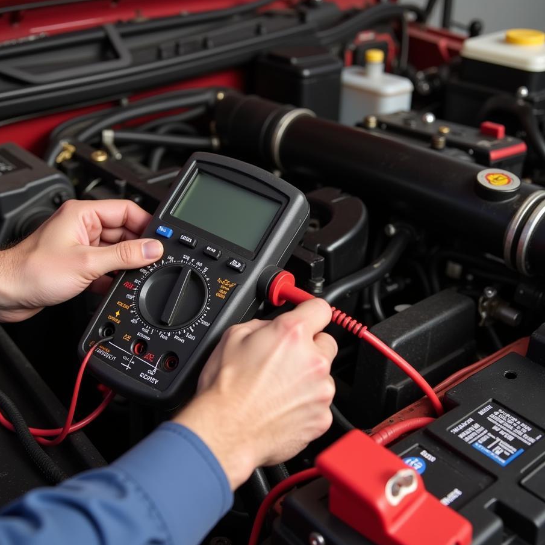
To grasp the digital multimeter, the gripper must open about 10 cm.
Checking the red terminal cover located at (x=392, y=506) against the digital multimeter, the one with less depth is the red terminal cover.
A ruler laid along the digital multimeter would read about 19 cm.
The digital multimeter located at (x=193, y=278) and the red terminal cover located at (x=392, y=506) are 24 cm apart.
